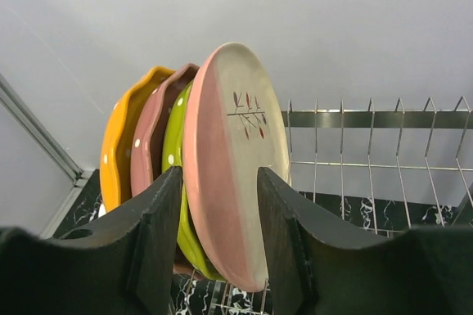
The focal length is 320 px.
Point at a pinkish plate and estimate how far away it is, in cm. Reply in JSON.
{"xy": [234, 135], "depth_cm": 25.6}
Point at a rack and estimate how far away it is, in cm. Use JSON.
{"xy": [227, 305], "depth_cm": 59.6}
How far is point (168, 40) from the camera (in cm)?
51.8
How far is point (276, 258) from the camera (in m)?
0.104
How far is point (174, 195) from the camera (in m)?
0.130
